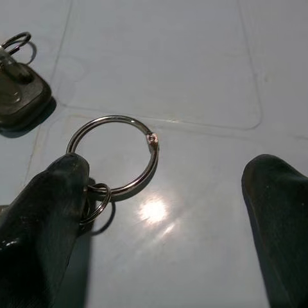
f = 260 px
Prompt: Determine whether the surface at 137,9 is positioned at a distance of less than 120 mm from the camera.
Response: no

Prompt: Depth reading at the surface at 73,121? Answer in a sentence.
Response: The distance from the camera to the surface at 73,121 is 127 mm.

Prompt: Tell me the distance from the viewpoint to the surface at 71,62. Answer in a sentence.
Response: The surface at 71,62 is at a depth of 145 mm.

